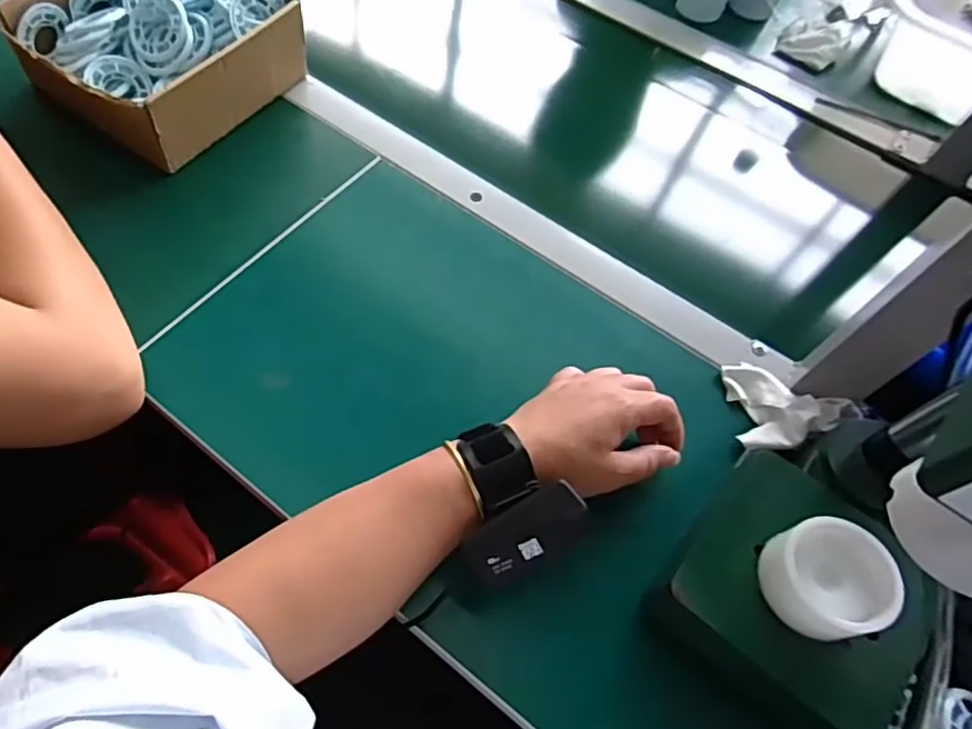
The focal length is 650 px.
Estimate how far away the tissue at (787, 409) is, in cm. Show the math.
Edges: (726, 365), (858, 413)
Real size ≈ 10.0 cm
Size in the image = √((858 − 726)² + (413 − 365)²) = 140 px
Depth = focal length × real size ÷ size in the image = 650 × 10.0 ÷ 140 = 46.4 cm
